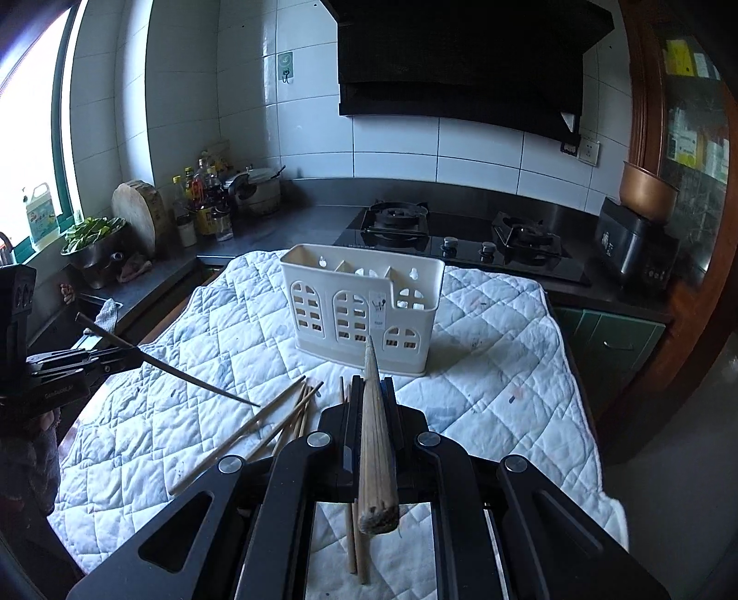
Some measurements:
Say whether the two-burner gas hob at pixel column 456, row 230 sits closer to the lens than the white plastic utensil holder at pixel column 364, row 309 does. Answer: No
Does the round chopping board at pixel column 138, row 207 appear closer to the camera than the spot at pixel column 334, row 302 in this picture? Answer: No
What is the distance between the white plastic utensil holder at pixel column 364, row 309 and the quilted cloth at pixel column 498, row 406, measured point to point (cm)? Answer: Somewhere around 20.9 centimeters.
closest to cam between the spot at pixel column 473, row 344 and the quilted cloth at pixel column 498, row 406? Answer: The quilted cloth at pixel column 498, row 406 is nearer.
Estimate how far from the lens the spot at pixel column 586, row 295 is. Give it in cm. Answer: 57.4 centimeters from the camera.
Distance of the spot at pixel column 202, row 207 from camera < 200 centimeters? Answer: Yes
